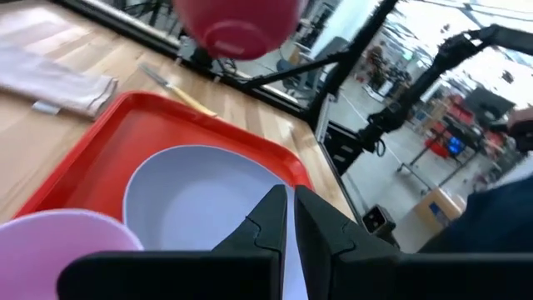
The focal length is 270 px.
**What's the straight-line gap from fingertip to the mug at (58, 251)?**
164 mm

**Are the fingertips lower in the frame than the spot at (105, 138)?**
yes

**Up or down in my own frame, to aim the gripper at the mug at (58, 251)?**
down

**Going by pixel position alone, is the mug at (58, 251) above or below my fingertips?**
below

